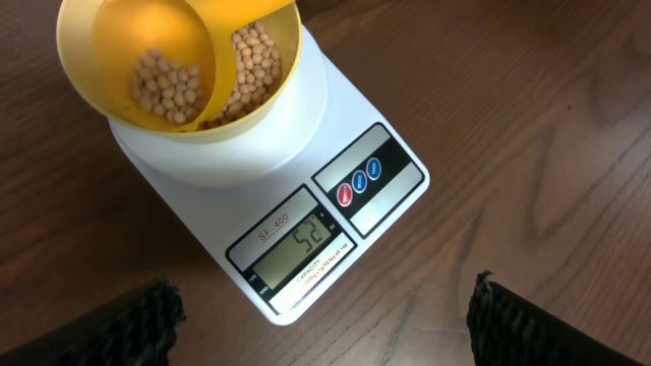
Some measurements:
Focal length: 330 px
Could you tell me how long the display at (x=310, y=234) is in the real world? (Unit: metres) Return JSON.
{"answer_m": 0.052}
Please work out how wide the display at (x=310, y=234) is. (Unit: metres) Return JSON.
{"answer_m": 0.018}
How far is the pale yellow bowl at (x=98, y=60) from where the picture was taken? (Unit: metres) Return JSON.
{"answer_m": 0.172}
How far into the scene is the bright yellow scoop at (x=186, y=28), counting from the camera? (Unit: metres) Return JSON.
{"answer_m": 0.196}
